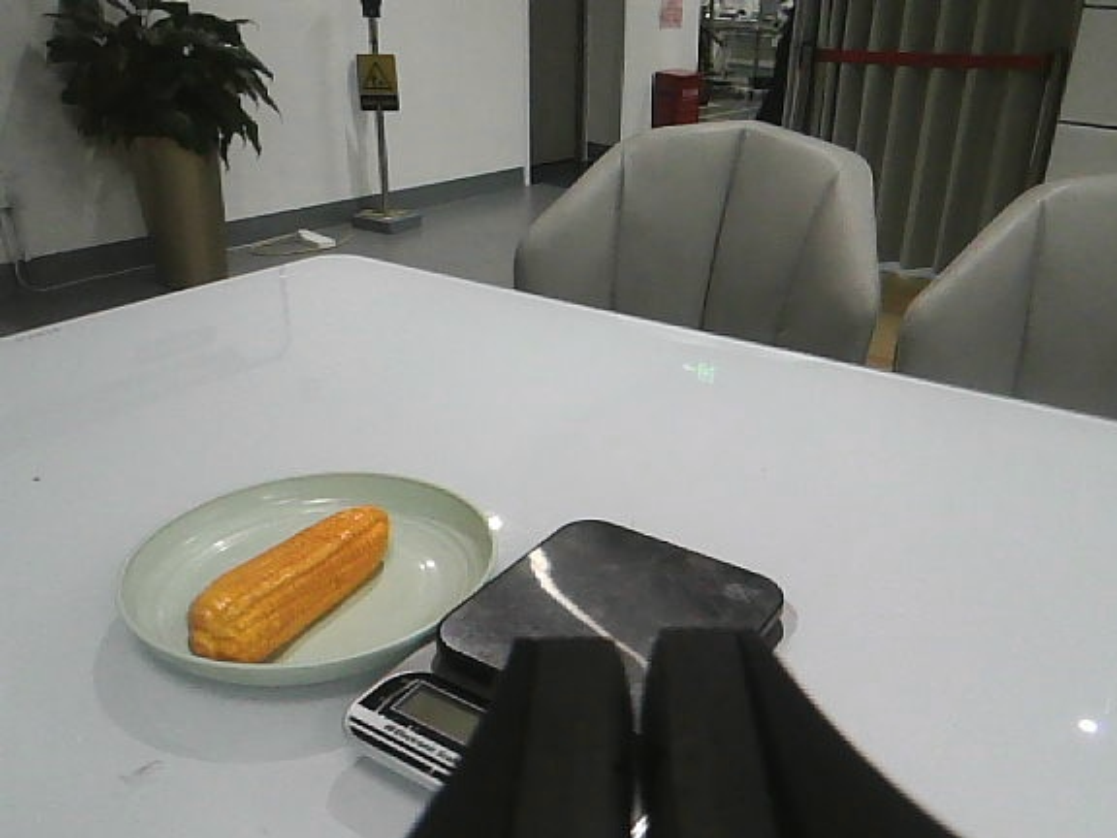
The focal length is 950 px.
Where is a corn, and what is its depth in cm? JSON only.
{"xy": [260, 606], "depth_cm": 46.6}
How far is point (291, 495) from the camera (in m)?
0.606
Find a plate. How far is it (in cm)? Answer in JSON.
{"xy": [441, 547], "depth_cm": 57.4}
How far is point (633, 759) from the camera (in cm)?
9.1
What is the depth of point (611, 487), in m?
0.674
